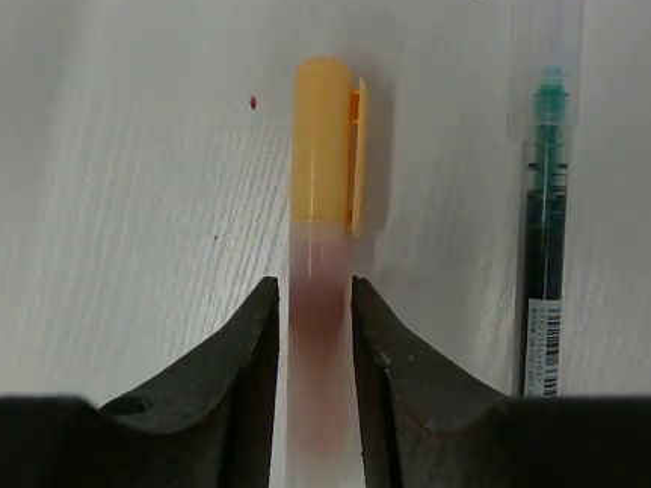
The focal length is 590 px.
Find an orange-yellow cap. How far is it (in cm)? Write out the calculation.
Pixel: (328, 105)
Edges: (326, 220), (331, 58)
Size in pixels = sqrt((331 - 326)^2 + (220 - 58)^2) = 162 px
Real size ≈ 4.1 cm
Depth = focal length * real size / size in pixels = 590 * 4.1 / 162 = 14.9 cm
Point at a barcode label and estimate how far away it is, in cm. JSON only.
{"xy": [543, 339], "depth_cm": 14.7}
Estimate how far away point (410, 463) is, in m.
0.060
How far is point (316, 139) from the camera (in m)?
0.148
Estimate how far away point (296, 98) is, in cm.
15.2
